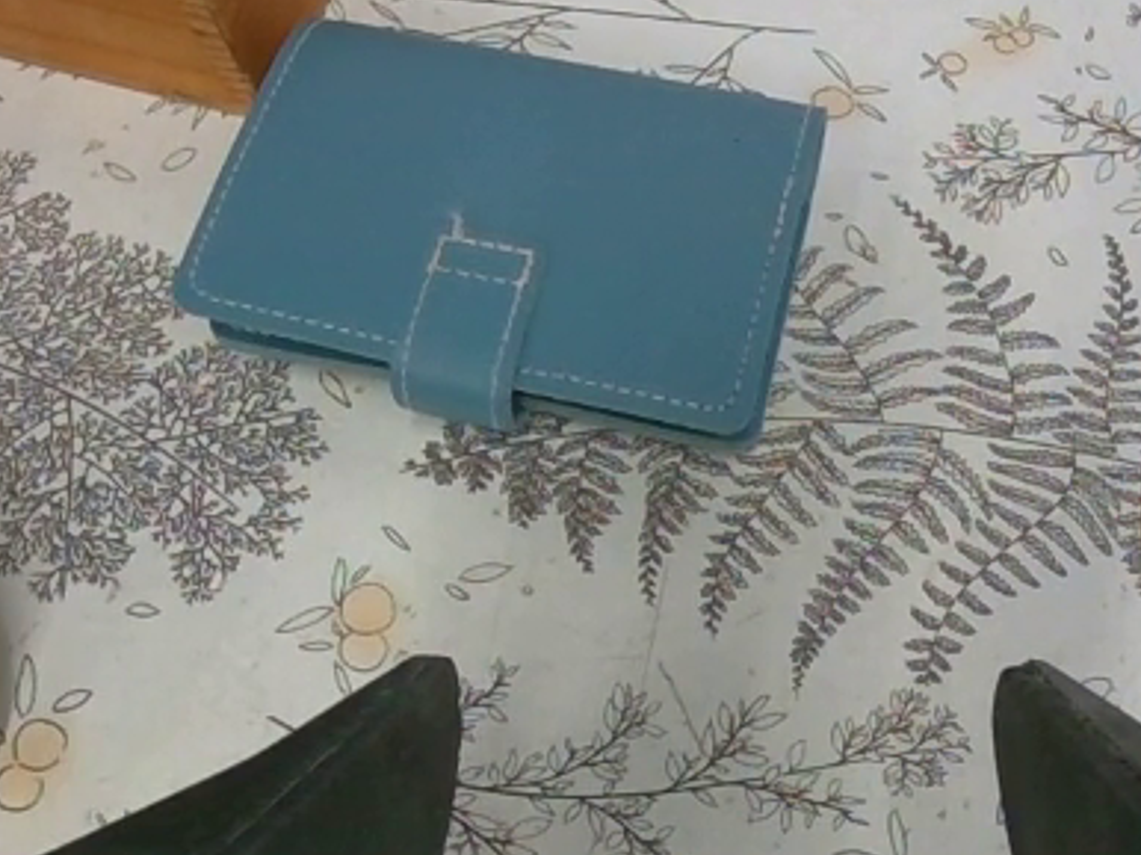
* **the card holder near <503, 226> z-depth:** 0.228 m
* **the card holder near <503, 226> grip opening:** 0.104 m
